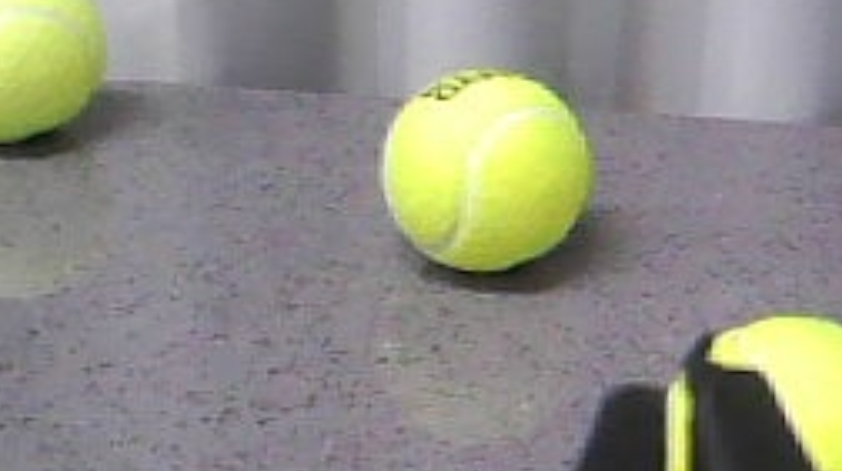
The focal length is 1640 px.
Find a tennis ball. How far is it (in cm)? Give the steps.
Pixel: (486, 172)
Opposite edges: (382, 172), (589, 172)
Size in pixels = 589 − 382 = 207 px
True size ≈ 6.7 cm
Distance from the camera = focal length × true size / size in pixels = 1640 × 6.7 / 207 = 53.1 cm
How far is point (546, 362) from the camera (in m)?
0.49
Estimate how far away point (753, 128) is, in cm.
68.7
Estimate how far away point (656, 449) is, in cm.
10.0
